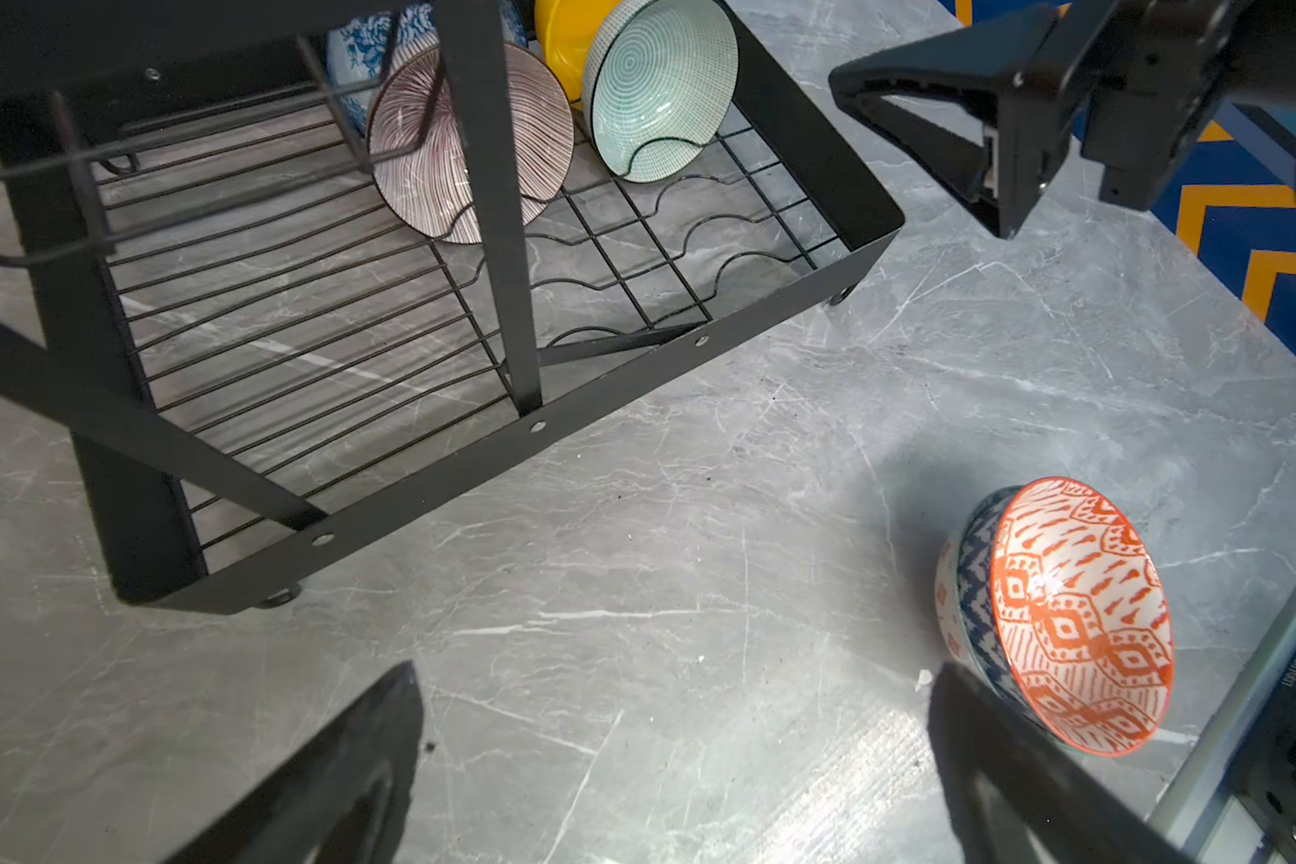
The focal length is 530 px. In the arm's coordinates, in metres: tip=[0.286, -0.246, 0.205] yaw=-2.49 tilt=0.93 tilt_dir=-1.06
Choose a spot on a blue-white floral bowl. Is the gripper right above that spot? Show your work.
Blue-white floral bowl: at (356, 44)
Spot straight below the gripper: (602, 679)
Offset right in the picture ~ -0.169 m
Offset up in the picture ~ 0.320 m
Picture right, in the arm's axes = (cos(yaw), sin(yaw)) = (cos(-2.49), sin(-2.49)) = (-0.795, -0.606)
Picture up, in the arm's axes = (-sin(yaw), cos(yaw)) = (0.606, -0.795)
Move = offset right * picture right + offset up * picture up = -0.169 * (-0.795, -0.606) + 0.320 * (0.606, -0.795) = (0.328, -0.152) m
Goal = tip + move = (0.286, -0.246) + (0.328, -0.152) = (0.614, -0.398) m
Length of the move = sqrt(0.328**2 + (-0.152)**2) = 0.362 m
Lined up (within 0.02 m)? 0.362 >= 0.02, so no
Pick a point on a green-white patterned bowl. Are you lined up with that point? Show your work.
Green-white patterned bowl: at (663, 55)
Spot straight below the gripper: (602, 679)
Offset right in the picture ~ 0.017 m
Offset up in the picture ~ 0.360 m
Picture right, in the arm's axes = (cos(yaw), sin(yaw)) = (cos(-2.49), sin(-2.49)) = (-0.795, -0.606)
Picture up, in the arm's axes = (-sin(yaw), cos(yaw)) = (0.606, -0.795)
Move = offset right * picture right + offset up * picture up = 0.017 * (-0.795, -0.606) + 0.360 * (0.606, -0.795) = (0.205, -0.297) m
Goal = tip + move = (0.286, -0.246) + (0.205, -0.297) = (0.491, -0.543) m
Length of the move = sqrt(0.205**2 + (-0.297)**2) = 0.361 m
Lined up (within 0.02 m)? 0.361 >= 0.02, so no
